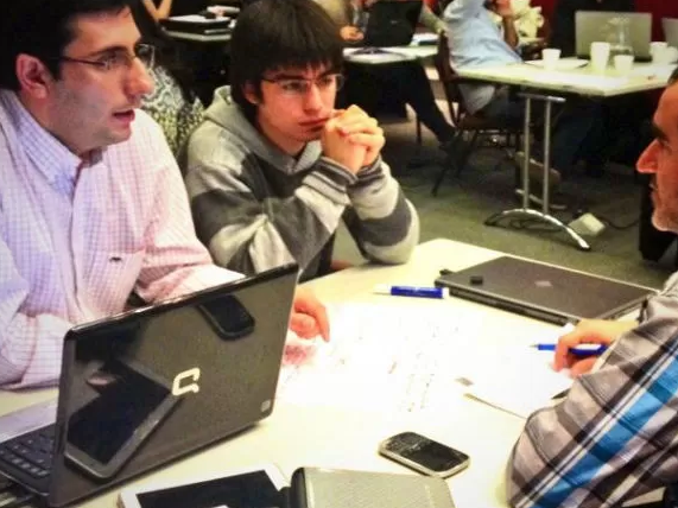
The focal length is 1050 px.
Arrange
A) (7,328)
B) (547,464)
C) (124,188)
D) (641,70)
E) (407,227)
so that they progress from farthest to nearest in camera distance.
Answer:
(641,70) → (407,227) → (124,188) → (7,328) → (547,464)

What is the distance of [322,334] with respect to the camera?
1.85m

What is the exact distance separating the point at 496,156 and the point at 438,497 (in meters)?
5.87

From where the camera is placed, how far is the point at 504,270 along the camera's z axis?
2.20 metres

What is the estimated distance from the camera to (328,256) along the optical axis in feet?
8.36

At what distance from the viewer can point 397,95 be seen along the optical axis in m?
7.03

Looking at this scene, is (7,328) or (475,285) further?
(475,285)

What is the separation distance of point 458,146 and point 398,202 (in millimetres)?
4161

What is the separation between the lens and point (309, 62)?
2.22 meters

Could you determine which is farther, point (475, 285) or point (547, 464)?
point (475, 285)

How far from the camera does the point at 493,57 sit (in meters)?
5.73

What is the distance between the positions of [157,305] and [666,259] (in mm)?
3935

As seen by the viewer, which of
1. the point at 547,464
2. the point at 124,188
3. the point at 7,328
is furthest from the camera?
the point at 124,188

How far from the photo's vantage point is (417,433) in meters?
1.51

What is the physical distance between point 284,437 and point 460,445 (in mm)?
254

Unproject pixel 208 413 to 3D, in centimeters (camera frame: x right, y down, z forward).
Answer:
(-18, 22, 145)

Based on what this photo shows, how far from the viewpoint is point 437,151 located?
721 centimetres

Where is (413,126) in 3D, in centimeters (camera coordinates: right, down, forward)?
(56, -96, 792)

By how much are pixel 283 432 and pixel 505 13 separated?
5707 mm

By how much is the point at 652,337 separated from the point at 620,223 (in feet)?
14.0

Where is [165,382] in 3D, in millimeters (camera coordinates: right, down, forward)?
(-220, 164, 1343)

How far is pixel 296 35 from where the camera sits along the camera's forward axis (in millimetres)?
2214
